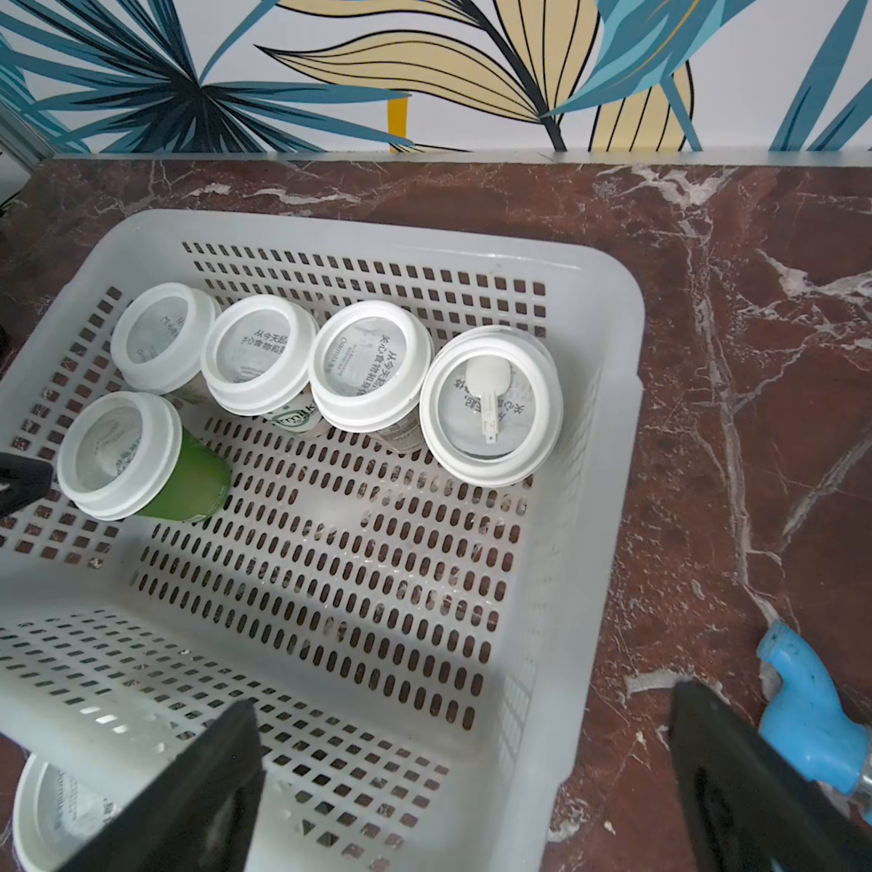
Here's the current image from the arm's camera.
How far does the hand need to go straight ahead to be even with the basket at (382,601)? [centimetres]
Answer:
15.7 cm.
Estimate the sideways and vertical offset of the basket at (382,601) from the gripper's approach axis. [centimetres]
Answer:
Left by 5.1 cm, down by 13.0 cm.
